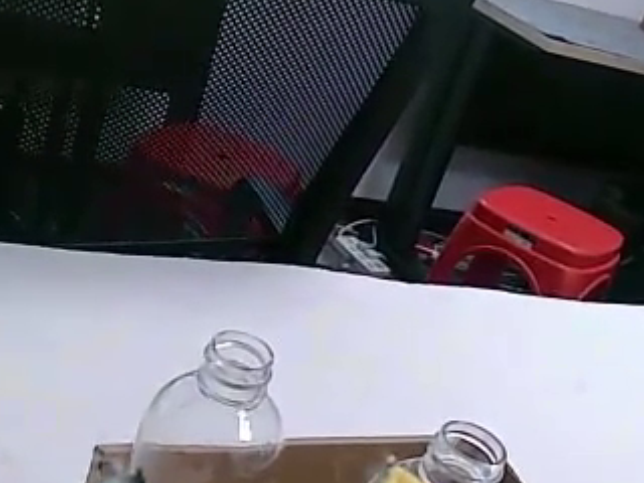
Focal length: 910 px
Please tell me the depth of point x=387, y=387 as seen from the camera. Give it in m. 0.464
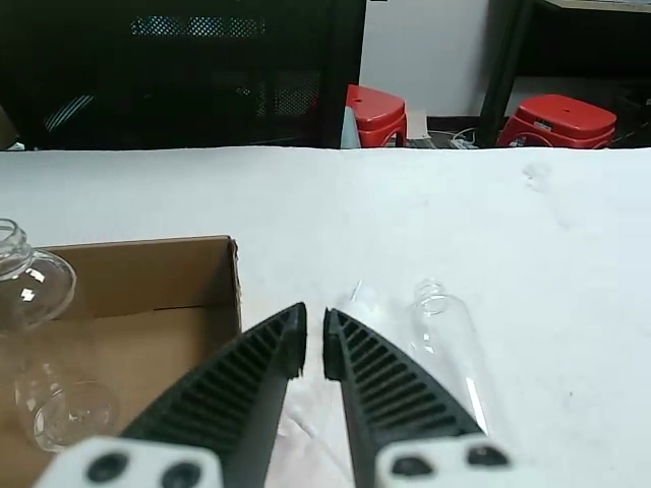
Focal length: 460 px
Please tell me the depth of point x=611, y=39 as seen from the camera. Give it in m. 1.901
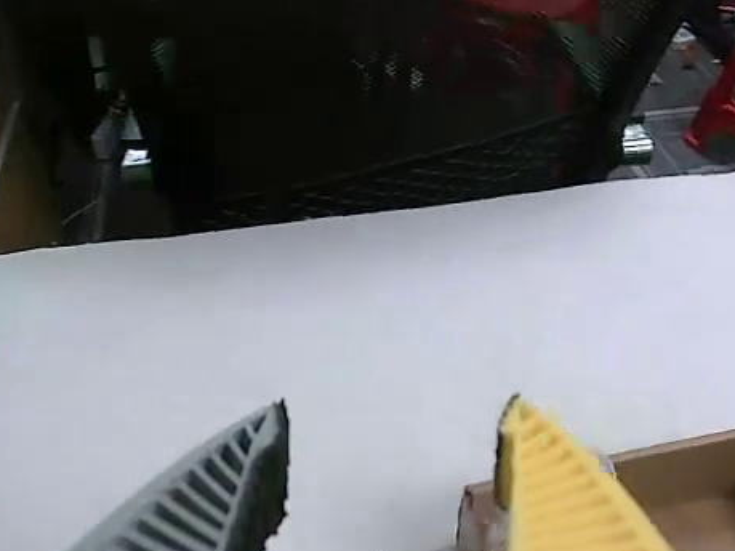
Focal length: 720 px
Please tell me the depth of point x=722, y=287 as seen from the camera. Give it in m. 0.415
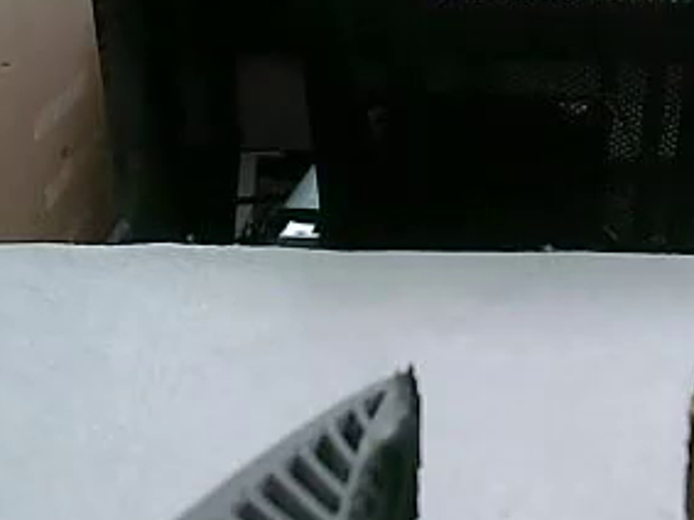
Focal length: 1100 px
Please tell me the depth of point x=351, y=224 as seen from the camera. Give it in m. 0.715
